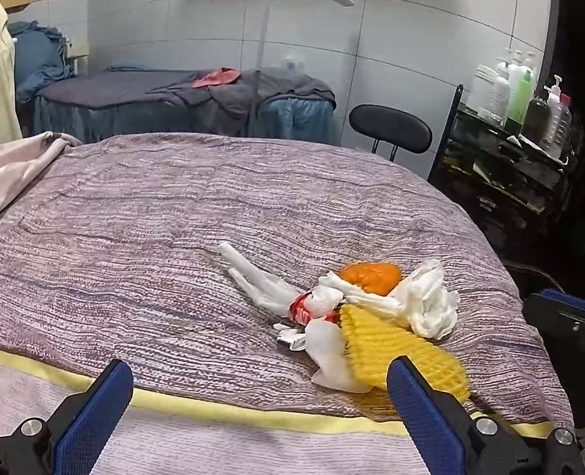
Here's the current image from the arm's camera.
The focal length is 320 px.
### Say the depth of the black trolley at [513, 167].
The depth is 640 millimeters.

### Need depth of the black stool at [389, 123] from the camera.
It's roughly 1044 millimeters from the lens.

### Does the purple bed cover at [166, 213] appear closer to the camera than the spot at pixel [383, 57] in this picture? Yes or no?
yes

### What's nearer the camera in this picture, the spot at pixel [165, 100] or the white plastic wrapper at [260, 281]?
The white plastic wrapper at [260, 281] sits closer.

